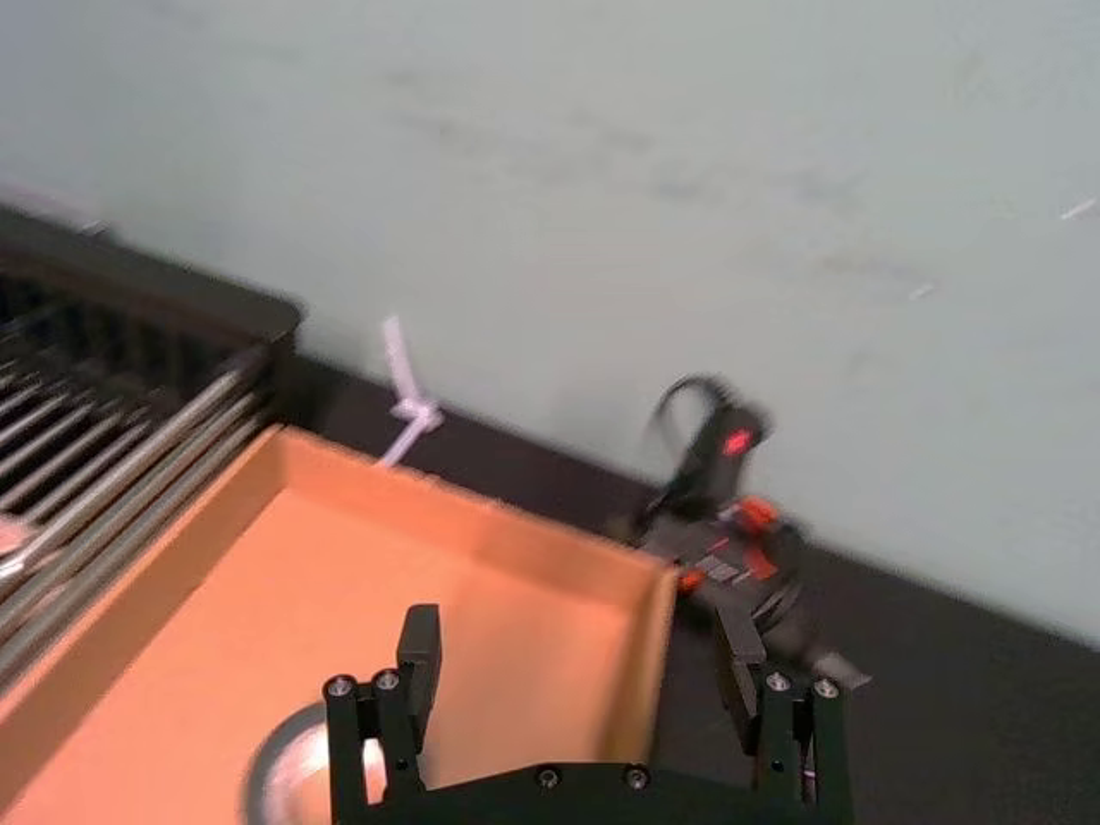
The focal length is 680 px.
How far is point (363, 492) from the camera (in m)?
0.33
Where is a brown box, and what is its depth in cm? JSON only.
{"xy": [277, 588], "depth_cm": 30.1}
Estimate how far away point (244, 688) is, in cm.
26.6
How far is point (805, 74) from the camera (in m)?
0.27
